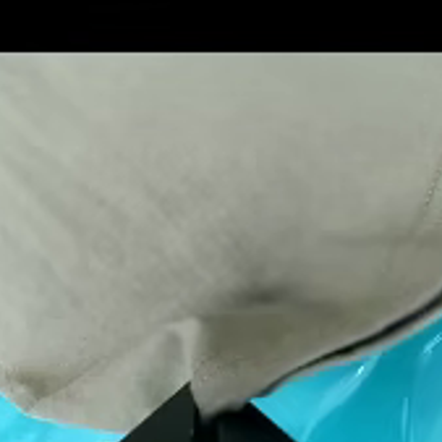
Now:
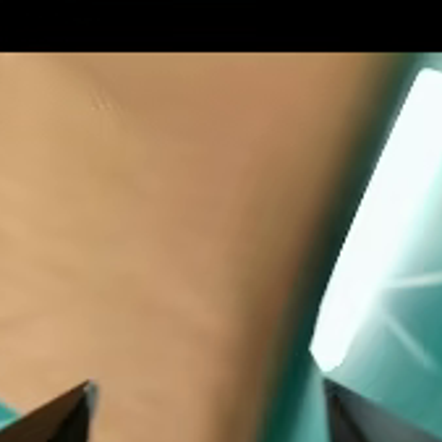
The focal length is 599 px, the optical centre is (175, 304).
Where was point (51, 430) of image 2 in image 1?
on the gripper
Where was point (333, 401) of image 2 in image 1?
on the gripper
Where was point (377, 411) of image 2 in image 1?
on the gripper
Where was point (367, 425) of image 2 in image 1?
on the gripper
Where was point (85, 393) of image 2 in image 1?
on the gripper
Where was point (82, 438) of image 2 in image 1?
on the gripper
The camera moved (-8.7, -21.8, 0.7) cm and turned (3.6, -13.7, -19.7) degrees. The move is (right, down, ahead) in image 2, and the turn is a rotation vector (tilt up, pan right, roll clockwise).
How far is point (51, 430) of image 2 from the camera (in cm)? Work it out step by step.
In image 1: it moves with the camera, so can't triangulate
Depth ≈ 13.5 cm
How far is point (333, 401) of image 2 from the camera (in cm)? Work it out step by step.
In image 1: it moves with the camera, so can't triangulate
Depth ≈ 15.1 cm
